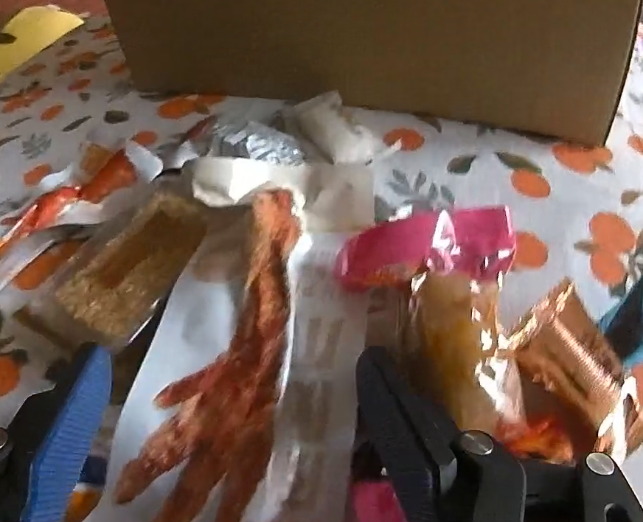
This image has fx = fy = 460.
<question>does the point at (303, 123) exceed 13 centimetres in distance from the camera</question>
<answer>yes</answer>
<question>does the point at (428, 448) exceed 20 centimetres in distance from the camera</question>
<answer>no</answer>
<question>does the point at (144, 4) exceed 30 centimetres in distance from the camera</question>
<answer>no</answer>
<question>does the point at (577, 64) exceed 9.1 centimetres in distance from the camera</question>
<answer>yes</answer>
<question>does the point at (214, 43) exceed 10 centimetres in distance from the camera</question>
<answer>yes</answer>
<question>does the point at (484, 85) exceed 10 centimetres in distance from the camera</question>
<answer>yes</answer>
